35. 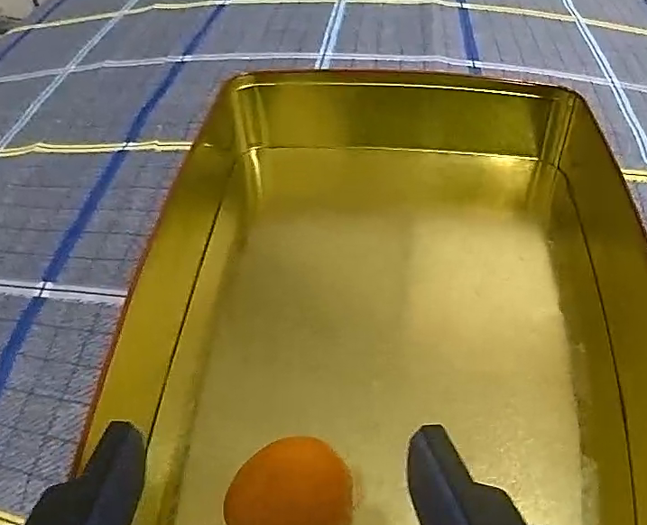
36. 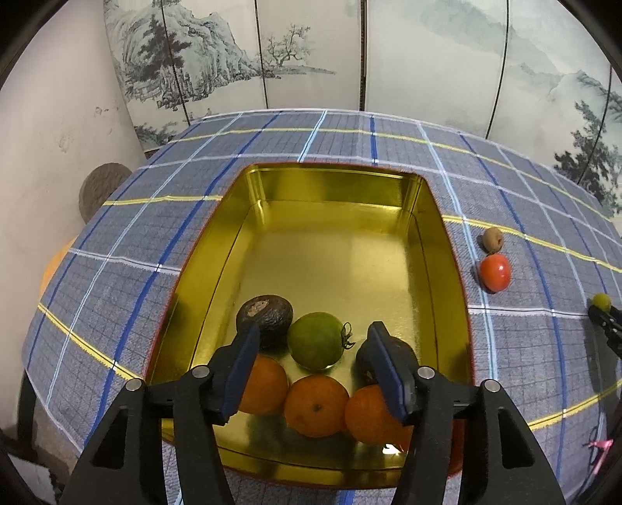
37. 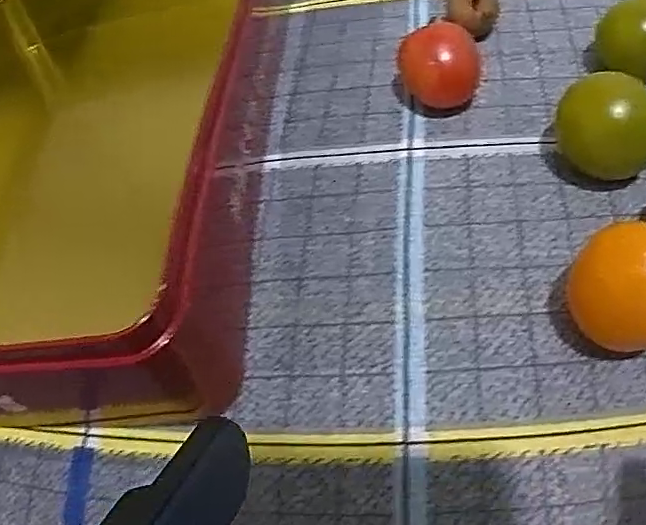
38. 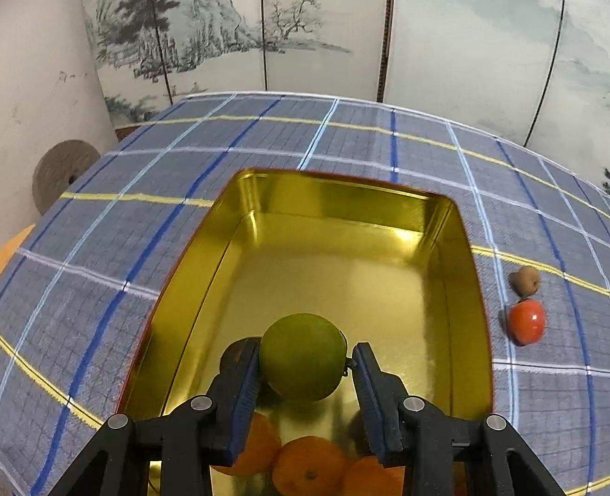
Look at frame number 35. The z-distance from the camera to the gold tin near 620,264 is 7.9 inches.
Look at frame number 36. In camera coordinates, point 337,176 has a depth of 8.6 inches.
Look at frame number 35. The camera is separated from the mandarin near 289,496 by 5.7 inches.
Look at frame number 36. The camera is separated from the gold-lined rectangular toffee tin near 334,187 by 9.0 inches.
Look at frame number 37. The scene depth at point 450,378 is 6.6 inches.
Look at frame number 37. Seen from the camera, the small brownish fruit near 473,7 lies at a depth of 9.4 inches.
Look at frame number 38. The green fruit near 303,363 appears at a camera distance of 3.8 inches.
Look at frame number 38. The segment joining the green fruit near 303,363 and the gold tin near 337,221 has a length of 6.5 inches.
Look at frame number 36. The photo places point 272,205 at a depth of 9.7 inches.
